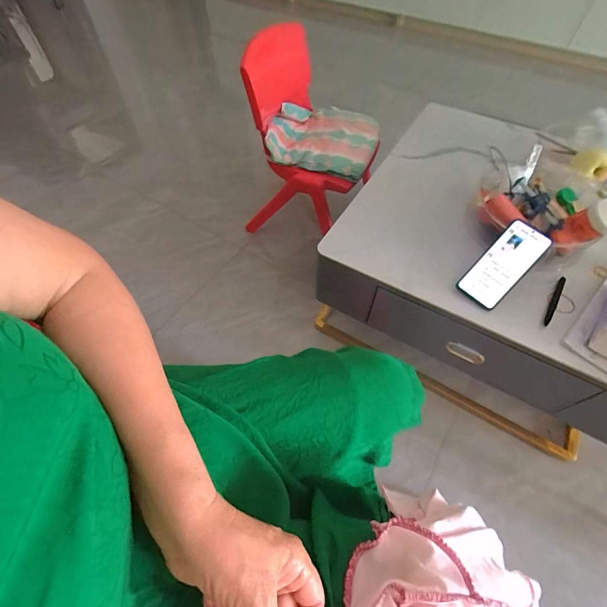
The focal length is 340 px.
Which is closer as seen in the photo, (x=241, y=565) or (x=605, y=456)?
(x=241, y=565)

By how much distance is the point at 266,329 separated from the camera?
1.003m

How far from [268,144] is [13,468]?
89.6 centimetres

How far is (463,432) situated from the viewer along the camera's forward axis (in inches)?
32.55

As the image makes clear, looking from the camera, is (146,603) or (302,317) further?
(302,317)

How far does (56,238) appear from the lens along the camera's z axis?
0.867 feet

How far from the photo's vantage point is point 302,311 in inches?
40.03

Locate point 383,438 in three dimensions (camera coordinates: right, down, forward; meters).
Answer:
(0.101, 0.171, 0.425)

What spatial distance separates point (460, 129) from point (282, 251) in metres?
0.630

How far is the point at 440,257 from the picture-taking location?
2.205ft

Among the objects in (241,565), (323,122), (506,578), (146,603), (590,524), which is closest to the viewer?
(241,565)

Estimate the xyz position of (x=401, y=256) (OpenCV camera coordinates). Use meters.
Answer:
(0.203, -0.097, 0.691)

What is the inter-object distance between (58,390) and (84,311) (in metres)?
0.089

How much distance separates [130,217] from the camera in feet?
4.187

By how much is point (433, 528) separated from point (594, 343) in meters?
0.473

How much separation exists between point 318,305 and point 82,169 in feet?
4.552

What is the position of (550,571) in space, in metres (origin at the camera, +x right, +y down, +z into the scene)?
(0.509, 0.551, 0.690)

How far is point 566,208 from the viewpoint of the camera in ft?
2.220

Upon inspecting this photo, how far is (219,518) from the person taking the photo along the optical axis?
22.6 centimetres

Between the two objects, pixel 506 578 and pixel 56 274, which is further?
pixel 506 578

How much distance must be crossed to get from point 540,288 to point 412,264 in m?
0.239

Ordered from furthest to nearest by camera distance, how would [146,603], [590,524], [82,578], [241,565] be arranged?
[590,524] > [146,603] > [241,565] > [82,578]

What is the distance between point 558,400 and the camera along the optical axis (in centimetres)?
62.3
